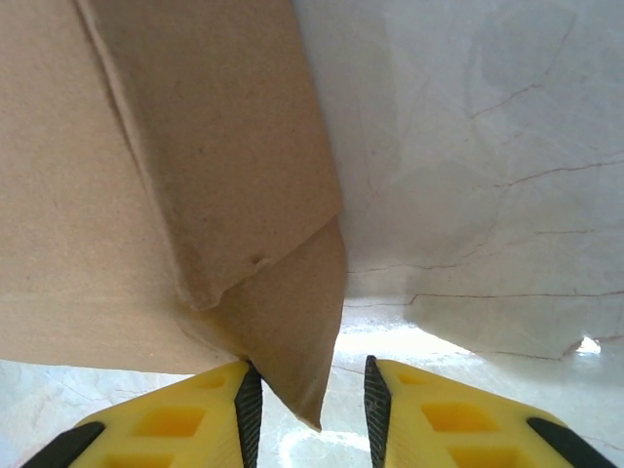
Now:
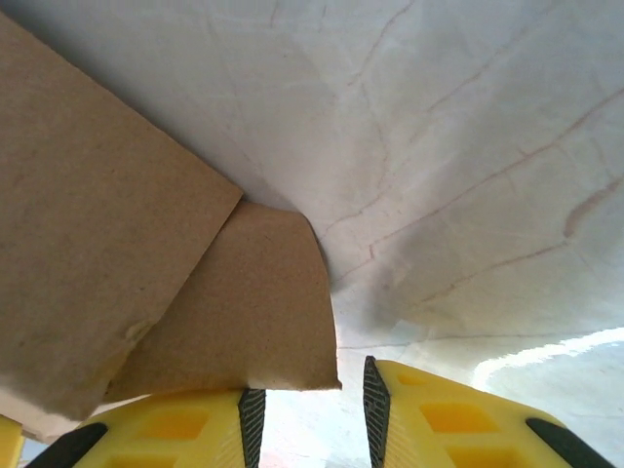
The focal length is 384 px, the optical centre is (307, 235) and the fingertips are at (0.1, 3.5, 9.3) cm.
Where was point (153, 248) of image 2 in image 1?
[290, 207]
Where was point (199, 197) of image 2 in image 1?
[323, 190]
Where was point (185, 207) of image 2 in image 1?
[315, 191]
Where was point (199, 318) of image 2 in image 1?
[279, 292]
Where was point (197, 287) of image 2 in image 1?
[288, 267]
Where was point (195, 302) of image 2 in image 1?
[282, 278]
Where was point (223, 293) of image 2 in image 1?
[296, 286]
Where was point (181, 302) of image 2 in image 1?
[276, 267]
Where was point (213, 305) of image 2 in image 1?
[288, 289]
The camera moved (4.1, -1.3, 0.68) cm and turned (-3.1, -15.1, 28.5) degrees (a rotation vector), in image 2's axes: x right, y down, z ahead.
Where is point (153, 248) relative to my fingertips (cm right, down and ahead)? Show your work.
Match in image 1: (290, 207)
Lens distortion: small
Without the rotation = (290, 207) rotated by (3.1, 15.1, -28.5) degrees = (372, 173)
Disparity in x = 372 - 153 = 219 px
Pixels from centre = 372 - 307 = 65 px
Depth = (focal length * move right - pixels from centre * move ahead) / disparity = (384 * 4.1 - 65 * 0.68) / 219 = (1574.4 - 44.2) / 219 = 1530.2 / 219 = 7.0 cm
Right of the camera = (x - centre x) * depth / focal length = (153 - 307) * 7.0 / 384 = -2.8 cm
Down from the camera = (y - centre y) * depth / focal length = (248 - 235) * 7.0 / 384 = 0.2 cm
Offset = (right, down, depth) - fingertips = (-2.8, 0.2, 7.0) - (0.1, 3.5, 9.3) = (-2.9, -3.3, -2.3) cm
Between the fingers? no
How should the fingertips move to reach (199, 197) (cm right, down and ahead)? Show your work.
Match in image 1: (323, 190)
Lens distortion: small
Without the rotation = (323, 190) rotated by (3.1, 15.1, -28.5) degrees = (394, 140)
Disparity in x = 394 - 199 = 195 px
Pixels from centre = 394 - 307 = 87 px
Depth = (focal length * move right - pixels from centre * move ahead) / disparity = (384 * 4.1 - 87 * 0.68) / 195 = (1574.4 - 59.16) / 195 = 1515.24 / 195 = 7.8 cm
Right of the camera = (x - centre x) * depth / focal length = (199 - 307) * 7.8 / 384 = -2.2 cm
Down from the camera = (y - centre y) * depth / focal length = (197 - 235) * 7.8 / 384 = -0.8 cm
Offset = (right, down, depth) - fingertips = (-2.2, -0.8, 7.8) - (0.1, 3.5, 9.3) = (-2.3, -4.3, -1.5) cm
Between the fingers? no
